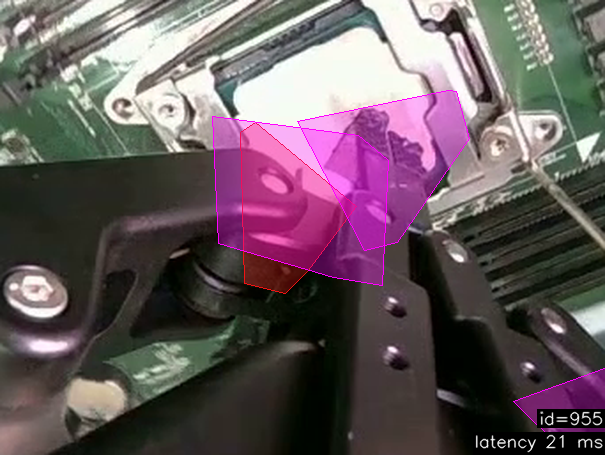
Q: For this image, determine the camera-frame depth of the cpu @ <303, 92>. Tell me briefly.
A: Around 16.8 centimeters.
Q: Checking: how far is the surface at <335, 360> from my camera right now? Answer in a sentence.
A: It's about 8.0 centimeters away.
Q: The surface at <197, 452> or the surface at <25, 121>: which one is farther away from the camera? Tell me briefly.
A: The surface at <25, 121>, by depth.
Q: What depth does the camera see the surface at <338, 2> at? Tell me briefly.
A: Maybe 16.0 centimeters.
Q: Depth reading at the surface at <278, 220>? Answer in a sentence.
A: The camera is 10.8 centimeters from the surface at <278, 220>.
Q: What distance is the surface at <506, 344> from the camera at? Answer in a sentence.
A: The depth is 9.6 centimeters.
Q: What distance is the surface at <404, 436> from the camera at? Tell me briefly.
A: 7.0 centimeters or so.
